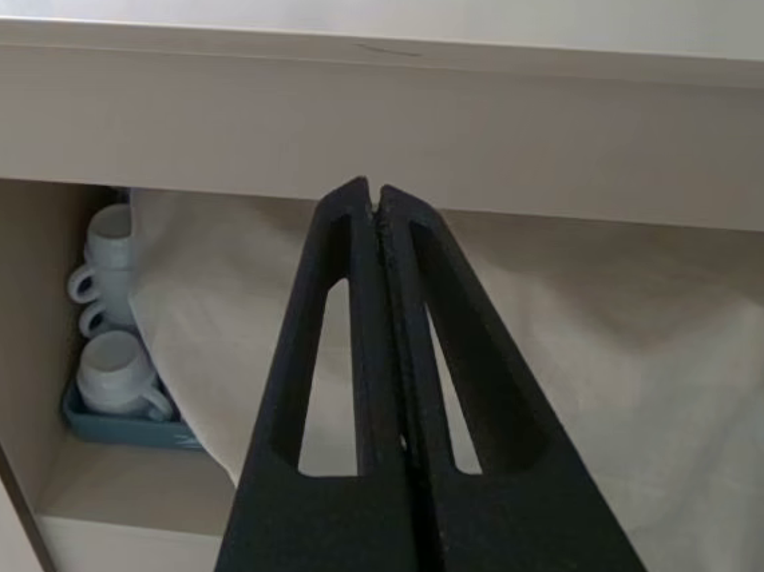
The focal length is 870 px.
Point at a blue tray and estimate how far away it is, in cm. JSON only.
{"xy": [117, 431], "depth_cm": 80.7}
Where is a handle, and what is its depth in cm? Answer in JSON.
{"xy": [80, 283], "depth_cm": 80.5}
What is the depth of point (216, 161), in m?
0.466
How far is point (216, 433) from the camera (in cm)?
73.1
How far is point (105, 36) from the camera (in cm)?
41.8
